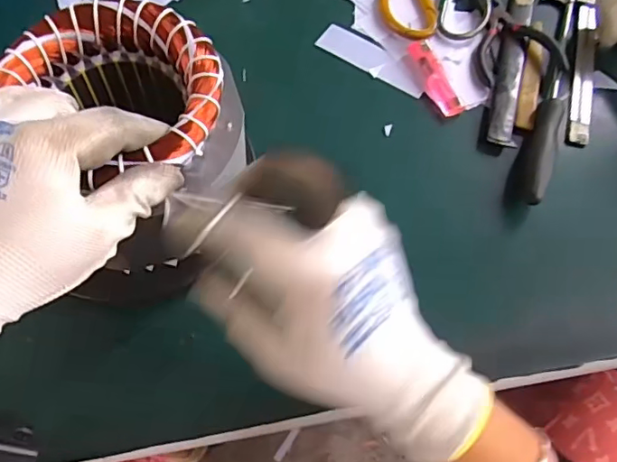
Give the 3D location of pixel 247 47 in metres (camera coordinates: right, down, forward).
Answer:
(-0.057, -0.171, 0.503)

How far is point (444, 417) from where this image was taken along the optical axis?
0.863ft

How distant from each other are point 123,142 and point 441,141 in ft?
0.96

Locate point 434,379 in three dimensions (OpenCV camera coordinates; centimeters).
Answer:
(6.2, 7.3, 27.1)

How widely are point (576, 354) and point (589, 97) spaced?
0.757ft

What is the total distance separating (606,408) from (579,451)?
51 mm

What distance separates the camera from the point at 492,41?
51.9 cm

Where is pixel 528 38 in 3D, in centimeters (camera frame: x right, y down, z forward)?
(20.5, -18.1, 52.3)

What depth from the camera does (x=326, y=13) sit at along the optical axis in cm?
53.1

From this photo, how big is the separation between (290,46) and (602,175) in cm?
29.5

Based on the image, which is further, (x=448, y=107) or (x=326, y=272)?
(x=448, y=107)

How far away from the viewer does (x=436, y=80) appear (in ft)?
1.62

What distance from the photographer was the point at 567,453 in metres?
0.54

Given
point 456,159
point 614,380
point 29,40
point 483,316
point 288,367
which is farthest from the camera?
point 614,380

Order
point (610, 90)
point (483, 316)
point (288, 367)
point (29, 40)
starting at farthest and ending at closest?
1. point (610, 90)
2. point (483, 316)
3. point (29, 40)
4. point (288, 367)

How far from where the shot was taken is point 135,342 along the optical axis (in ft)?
1.26

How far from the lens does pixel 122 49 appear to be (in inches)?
13.53

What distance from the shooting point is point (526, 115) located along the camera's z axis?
48.0 centimetres

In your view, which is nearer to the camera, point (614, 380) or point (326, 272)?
point (326, 272)

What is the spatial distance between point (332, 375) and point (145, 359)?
17.9cm

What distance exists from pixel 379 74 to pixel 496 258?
7.62 inches

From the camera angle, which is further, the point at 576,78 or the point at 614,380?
the point at 614,380

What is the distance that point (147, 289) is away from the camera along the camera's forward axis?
38.6cm
